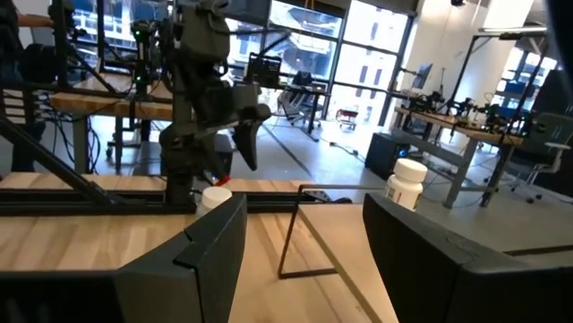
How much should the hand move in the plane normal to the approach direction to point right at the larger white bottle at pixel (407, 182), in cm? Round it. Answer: right by 16, down by 12
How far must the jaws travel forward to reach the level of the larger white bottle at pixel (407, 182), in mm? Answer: 271
